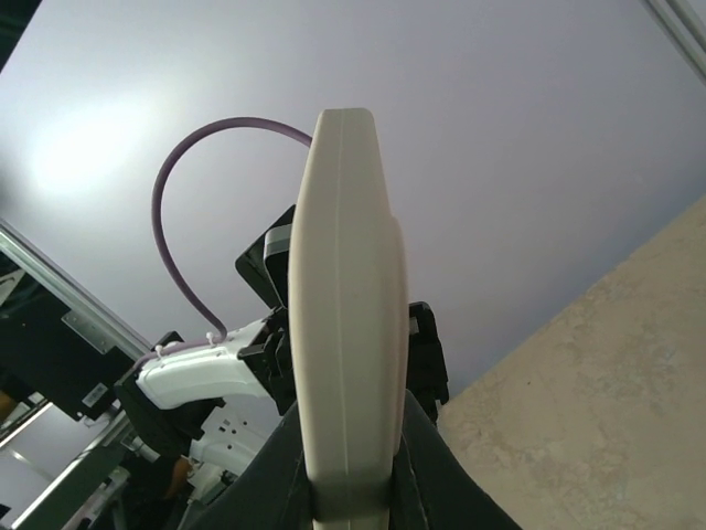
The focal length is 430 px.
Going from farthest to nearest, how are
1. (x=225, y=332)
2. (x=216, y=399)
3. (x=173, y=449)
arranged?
1. (x=216, y=399)
2. (x=173, y=449)
3. (x=225, y=332)

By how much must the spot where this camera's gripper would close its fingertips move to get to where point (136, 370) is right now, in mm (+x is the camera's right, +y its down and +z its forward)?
(-239, 85, 376)

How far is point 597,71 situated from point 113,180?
0.815 m

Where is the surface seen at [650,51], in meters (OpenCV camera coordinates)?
(0.451, -0.321, 0.648)

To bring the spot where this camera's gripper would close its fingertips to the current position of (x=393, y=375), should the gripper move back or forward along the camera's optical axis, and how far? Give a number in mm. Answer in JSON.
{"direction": "back", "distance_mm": 39}

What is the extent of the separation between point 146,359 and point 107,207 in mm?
406

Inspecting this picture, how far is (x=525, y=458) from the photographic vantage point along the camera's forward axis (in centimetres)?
55.3

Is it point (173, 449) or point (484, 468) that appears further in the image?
point (484, 468)

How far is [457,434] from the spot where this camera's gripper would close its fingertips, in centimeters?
66.8

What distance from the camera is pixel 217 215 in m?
0.759

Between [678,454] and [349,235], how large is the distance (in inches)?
20.37

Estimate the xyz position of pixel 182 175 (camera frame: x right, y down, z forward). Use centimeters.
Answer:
(-29.3, -15.0, 73.9)

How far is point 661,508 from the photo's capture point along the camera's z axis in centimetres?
39.4

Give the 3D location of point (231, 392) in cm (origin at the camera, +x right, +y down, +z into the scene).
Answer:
(-12.0, 12.8, 42.4)

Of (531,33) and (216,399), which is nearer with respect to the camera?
(216,399)

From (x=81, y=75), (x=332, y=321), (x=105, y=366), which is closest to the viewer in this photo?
(x=332, y=321)

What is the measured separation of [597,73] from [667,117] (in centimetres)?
13.5

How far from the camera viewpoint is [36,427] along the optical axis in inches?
130.01

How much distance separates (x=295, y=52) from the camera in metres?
0.672

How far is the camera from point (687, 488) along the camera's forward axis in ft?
1.280

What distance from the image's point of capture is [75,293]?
803mm

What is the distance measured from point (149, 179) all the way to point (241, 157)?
16.9 centimetres

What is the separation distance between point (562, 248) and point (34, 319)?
99.9 cm

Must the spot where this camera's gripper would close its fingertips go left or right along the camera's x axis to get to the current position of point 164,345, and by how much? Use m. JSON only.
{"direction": "left", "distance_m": 0.216}

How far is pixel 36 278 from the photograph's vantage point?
793 mm

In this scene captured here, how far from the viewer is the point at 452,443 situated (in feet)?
2.248

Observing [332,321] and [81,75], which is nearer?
[332,321]
